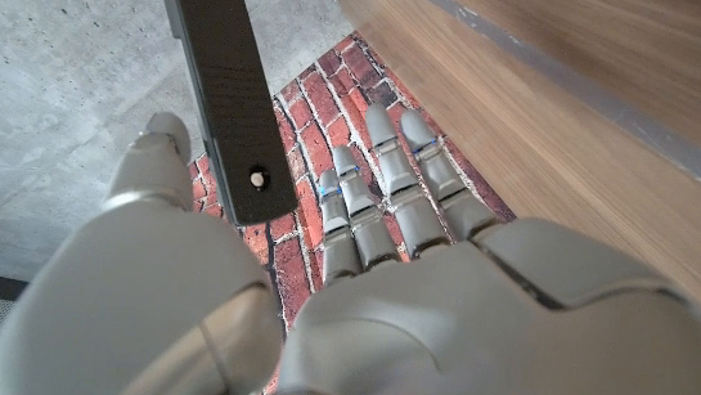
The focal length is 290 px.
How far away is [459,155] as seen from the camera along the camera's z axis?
20.39 inches

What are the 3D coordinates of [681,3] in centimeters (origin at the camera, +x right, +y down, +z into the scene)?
(14.7, -8.0, 13.0)

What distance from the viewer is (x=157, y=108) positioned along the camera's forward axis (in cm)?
85.0

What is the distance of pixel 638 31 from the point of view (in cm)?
15.1

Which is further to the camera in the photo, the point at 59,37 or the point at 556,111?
the point at 59,37

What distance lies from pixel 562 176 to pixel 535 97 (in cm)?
7.9

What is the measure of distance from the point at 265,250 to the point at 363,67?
0.497 m

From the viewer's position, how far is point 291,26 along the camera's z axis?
84.3cm

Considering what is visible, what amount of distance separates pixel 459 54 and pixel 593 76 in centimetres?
17.0

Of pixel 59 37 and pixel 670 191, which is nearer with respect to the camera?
pixel 670 191

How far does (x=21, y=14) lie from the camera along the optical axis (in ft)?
2.042

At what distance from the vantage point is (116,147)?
2.888ft

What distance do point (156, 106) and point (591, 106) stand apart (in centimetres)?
100.5

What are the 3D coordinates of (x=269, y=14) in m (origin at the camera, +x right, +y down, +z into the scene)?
(-0.230, -0.475, 0.803)

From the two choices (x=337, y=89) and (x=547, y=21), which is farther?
(x=337, y=89)

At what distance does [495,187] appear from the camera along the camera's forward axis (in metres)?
0.451

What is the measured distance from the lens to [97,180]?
92.8 cm

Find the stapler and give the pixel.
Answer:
[225,79]
